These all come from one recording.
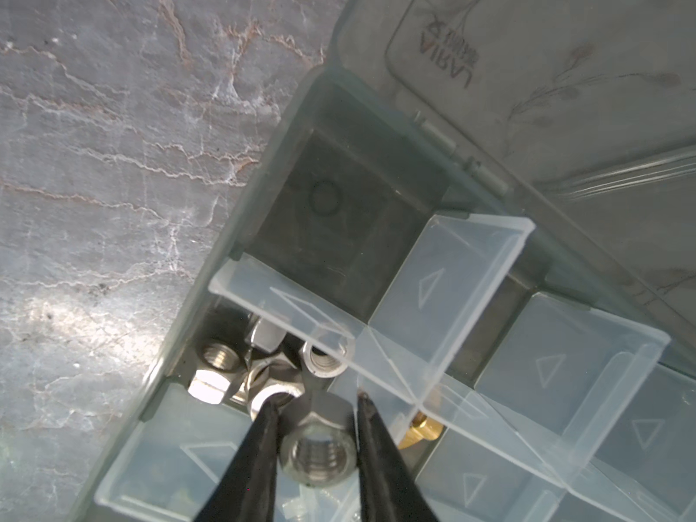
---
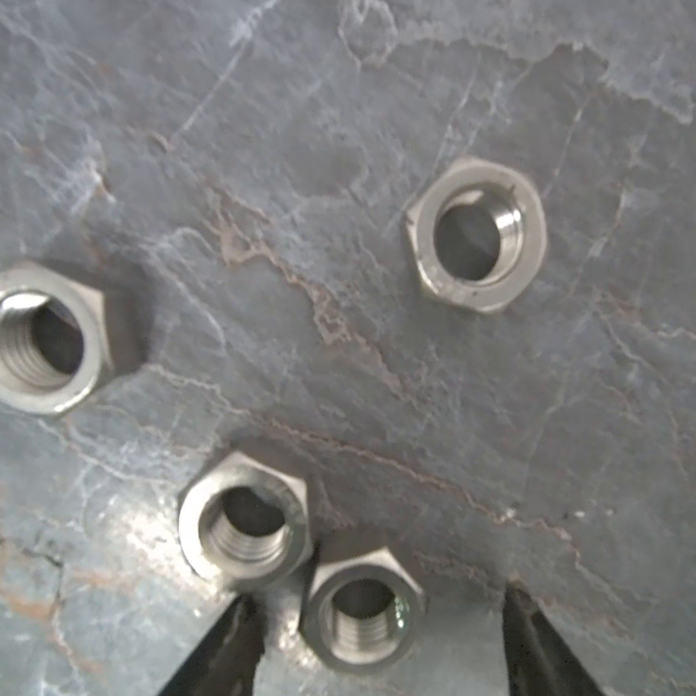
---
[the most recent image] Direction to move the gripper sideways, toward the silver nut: right.
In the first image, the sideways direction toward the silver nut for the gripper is left.
